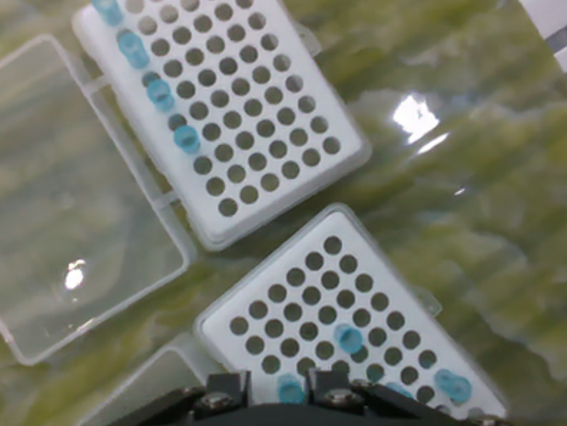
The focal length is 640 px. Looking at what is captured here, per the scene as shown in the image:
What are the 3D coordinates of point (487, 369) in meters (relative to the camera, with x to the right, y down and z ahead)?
(0.106, 0.081, 0.337)

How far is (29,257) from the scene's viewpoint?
1.053 ft

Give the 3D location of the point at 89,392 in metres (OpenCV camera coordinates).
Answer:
(-0.095, 0.087, 0.319)

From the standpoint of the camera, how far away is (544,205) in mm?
344

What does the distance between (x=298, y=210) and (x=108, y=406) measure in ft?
0.441

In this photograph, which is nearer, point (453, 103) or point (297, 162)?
point (297, 162)

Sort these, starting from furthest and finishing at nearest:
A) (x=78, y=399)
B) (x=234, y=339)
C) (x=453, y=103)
(x=453, y=103) > (x=78, y=399) > (x=234, y=339)

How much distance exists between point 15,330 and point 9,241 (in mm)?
43

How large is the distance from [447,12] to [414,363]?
18.8 centimetres

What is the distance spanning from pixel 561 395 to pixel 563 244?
7.8cm

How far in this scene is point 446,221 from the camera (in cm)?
34.0

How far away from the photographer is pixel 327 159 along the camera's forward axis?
0.280 m

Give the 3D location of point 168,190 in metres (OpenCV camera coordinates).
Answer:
(-0.056, -0.011, 0.312)

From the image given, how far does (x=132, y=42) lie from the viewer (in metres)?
0.275

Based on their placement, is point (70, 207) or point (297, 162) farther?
point (70, 207)

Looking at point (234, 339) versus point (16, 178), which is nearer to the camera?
point (234, 339)

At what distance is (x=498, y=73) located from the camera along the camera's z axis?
34.6 cm

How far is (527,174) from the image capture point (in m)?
0.345

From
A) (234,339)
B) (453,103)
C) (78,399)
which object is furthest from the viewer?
(453,103)

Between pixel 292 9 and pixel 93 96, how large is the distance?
11.8 centimetres

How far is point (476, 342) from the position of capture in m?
0.338

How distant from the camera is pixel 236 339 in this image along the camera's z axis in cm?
27.1

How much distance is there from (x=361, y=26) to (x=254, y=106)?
96 millimetres
